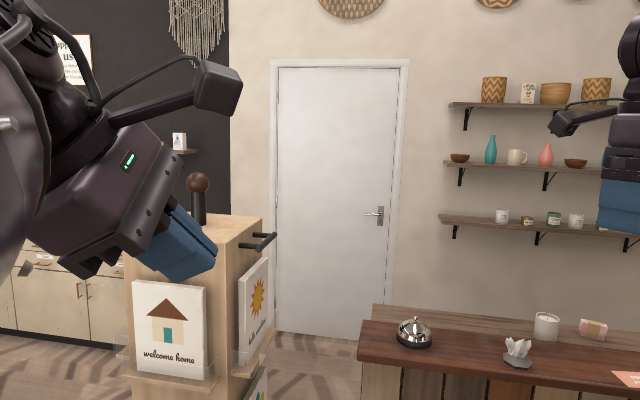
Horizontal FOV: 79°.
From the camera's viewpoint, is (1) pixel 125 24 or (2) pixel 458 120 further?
(1) pixel 125 24

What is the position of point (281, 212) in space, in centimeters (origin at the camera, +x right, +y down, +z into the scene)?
(-28.8, 9.4, 289.7)

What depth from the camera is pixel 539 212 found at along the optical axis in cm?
255.9

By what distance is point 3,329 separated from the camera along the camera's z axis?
2.907 meters

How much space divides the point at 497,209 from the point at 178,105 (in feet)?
8.445

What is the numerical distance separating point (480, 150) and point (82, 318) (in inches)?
115.57

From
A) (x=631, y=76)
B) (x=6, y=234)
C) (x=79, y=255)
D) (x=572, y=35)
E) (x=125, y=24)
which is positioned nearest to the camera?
(x=6, y=234)

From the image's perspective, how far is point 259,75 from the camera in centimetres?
272.7

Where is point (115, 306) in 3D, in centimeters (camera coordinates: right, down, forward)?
(-137.5, 71.6, 260.3)

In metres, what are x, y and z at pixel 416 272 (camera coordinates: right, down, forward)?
(0.693, 0.521, 2.781)

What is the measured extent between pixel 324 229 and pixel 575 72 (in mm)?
1895

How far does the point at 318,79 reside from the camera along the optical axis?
2.672 m

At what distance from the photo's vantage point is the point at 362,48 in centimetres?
257.1

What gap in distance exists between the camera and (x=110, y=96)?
0.730ft

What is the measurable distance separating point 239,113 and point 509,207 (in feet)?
6.498

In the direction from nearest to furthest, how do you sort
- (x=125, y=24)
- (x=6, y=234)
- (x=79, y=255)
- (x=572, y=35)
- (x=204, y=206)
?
1. (x=6, y=234)
2. (x=79, y=255)
3. (x=204, y=206)
4. (x=572, y=35)
5. (x=125, y=24)

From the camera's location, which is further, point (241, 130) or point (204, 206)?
point (241, 130)

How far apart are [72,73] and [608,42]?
368.2cm

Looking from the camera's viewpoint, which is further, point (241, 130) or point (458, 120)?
point (241, 130)

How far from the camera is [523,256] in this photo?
2628 mm

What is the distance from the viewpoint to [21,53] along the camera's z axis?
7.37 inches

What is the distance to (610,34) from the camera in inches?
90.81

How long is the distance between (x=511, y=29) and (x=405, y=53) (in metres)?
0.648
